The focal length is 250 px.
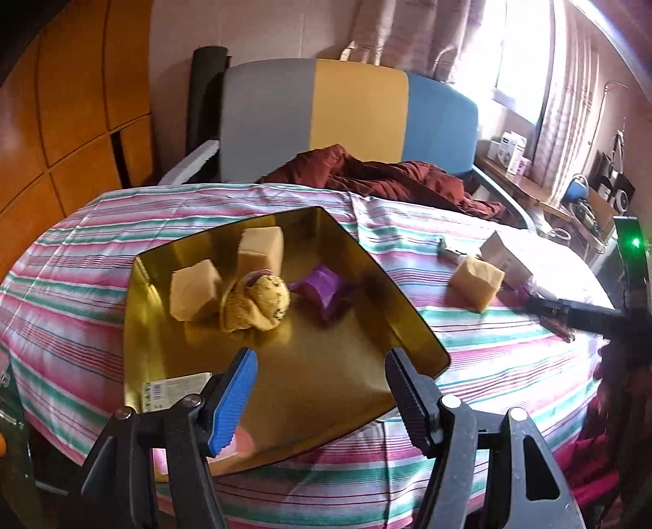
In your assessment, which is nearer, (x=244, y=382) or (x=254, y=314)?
(x=244, y=382)

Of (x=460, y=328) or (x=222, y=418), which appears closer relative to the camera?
(x=222, y=418)

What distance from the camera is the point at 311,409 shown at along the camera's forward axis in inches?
8.37

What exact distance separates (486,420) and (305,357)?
0.667 feet

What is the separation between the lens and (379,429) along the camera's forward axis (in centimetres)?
19.8

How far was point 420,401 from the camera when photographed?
74 millimetres

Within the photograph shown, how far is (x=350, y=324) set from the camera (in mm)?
282

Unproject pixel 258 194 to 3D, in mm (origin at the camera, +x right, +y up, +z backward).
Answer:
(-125, 183, -476)

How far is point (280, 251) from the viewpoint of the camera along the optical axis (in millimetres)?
316

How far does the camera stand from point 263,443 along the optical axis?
185mm

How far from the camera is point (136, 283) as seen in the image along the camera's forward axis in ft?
0.81

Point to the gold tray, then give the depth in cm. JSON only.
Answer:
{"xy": [407, 317], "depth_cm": 24.5}

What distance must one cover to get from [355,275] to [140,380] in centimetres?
27.8

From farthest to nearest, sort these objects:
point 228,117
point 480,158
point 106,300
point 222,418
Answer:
point 480,158, point 228,117, point 106,300, point 222,418

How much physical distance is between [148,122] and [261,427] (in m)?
1.48

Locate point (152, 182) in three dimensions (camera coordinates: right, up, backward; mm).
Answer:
(-912, 555, -1057)

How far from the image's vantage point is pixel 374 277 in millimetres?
284

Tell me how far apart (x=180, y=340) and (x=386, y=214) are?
408 millimetres
